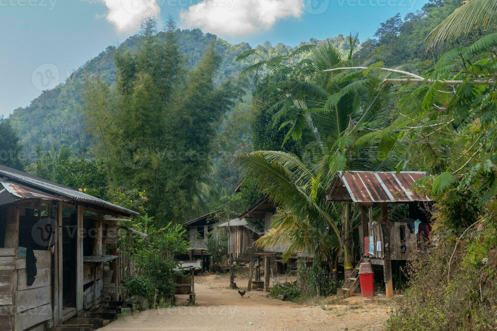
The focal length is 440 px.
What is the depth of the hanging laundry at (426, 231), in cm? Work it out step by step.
Edges: (425, 221), (427, 238)
True size ~ 41.8 cm
Apparent size = sqrt((427 - 425)**2 + (238 - 221)**2) = 17 px
Distance from the camera = focal length * true size / apparent size = 440 * 41.8 / 17 = 1081.9 cm
